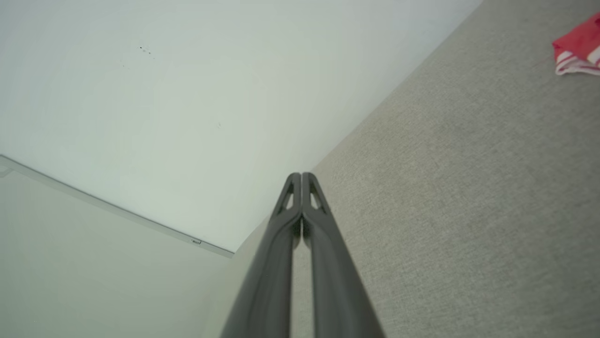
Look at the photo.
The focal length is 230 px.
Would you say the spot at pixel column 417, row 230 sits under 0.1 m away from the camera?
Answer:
No
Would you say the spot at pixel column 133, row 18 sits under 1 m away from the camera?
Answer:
Yes
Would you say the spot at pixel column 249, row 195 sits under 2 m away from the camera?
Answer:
Yes
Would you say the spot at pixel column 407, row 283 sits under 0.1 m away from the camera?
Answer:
No
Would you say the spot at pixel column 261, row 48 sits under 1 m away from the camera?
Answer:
Yes
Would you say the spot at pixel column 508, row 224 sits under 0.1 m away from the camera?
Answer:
No
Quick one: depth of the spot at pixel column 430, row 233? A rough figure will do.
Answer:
0.20 m
